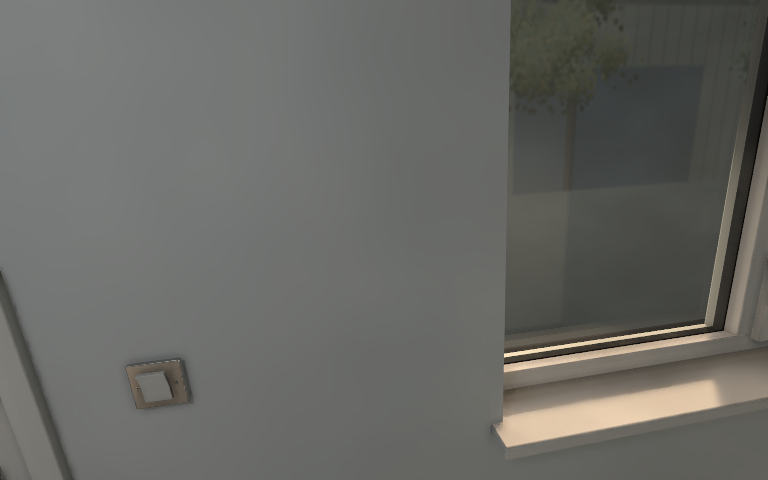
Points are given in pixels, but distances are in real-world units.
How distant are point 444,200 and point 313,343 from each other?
1.171ft

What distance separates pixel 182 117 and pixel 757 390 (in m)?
1.313

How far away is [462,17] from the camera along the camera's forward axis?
0.447 meters

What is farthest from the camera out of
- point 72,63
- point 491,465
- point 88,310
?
point 491,465

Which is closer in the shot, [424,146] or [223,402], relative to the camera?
[424,146]

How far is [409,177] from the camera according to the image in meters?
0.483

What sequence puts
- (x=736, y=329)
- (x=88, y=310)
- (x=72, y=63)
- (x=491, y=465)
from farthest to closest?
(x=736, y=329), (x=491, y=465), (x=88, y=310), (x=72, y=63)

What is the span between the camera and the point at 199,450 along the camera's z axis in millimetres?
524

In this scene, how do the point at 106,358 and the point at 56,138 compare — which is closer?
the point at 56,138

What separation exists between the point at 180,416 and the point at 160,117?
0.516m

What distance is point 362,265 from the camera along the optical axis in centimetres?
50.0

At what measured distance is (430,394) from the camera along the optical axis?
0.570m

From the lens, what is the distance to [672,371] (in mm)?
724

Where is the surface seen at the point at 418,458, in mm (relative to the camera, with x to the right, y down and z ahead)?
(74, 470, 596)

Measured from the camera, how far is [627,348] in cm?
75.0

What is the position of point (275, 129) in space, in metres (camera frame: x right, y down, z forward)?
(-0.172, -0.176, 0.440)

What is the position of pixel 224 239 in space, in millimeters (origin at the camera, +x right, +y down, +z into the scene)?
(-265, -1, 460)

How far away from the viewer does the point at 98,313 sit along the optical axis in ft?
1.493

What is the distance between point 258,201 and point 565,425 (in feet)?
2.499

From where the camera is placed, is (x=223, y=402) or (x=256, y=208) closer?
(x=256, y=208)

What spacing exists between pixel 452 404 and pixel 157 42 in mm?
807

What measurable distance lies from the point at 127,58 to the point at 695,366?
137.8 centimetres

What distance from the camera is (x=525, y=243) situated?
248.6 cm
